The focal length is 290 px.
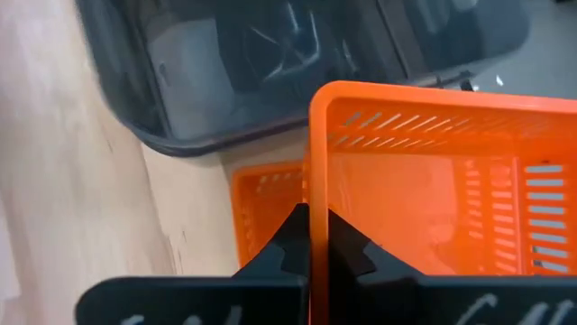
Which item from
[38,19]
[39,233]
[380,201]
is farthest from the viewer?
[38,19]

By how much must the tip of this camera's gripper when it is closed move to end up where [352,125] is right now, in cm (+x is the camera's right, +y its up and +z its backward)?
(1.7, 3.4, -1.3)

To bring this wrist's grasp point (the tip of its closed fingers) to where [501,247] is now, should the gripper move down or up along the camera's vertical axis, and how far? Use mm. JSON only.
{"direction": "down", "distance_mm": 32}

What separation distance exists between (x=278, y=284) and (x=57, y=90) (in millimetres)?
402

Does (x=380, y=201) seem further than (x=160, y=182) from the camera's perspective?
No

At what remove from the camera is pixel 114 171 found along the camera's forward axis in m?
0.33

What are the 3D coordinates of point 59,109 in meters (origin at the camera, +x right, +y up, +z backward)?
(-0.253, 0.061, -0.324)

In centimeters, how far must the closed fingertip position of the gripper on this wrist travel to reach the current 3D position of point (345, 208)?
5.4

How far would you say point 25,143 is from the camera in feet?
1.02

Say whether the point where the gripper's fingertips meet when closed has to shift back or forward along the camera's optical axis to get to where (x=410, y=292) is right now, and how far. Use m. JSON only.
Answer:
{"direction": "back", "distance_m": 0.068}

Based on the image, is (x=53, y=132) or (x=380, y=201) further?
(x=53, y=132)

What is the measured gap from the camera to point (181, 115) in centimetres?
35.1

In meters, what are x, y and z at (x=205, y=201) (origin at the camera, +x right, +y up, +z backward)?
(-0.094, -0.044, -0.341)

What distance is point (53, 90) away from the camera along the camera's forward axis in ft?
1.07

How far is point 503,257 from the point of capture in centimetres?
17.6

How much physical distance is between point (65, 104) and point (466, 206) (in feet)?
1.31

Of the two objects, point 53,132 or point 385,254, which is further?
point 53,132

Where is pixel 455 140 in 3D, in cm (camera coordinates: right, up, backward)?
(8.4, 1.2, -14.4)

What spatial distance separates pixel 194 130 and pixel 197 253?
143 mm

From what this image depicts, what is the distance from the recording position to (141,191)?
1.076ft

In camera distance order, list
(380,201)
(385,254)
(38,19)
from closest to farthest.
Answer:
(385,254)
(380,201)
(38,19)

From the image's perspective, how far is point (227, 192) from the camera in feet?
1.14

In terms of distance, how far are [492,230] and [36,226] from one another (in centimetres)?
40.5

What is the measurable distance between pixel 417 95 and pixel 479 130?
55 millimetres

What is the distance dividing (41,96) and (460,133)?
40.5 centimetres

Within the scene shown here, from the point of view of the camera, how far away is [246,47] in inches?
14.91

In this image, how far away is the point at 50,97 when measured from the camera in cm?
32.4
